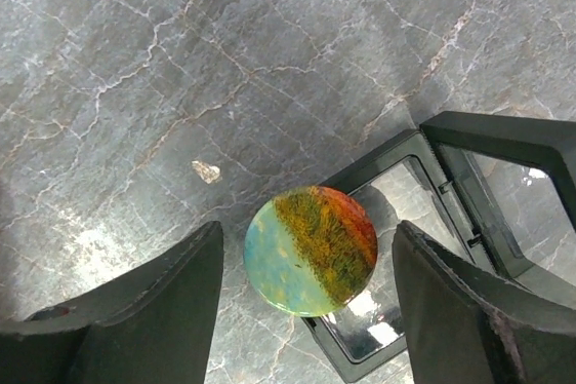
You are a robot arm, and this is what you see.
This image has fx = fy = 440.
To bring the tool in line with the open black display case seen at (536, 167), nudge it right.
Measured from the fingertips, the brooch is 10 mm away.
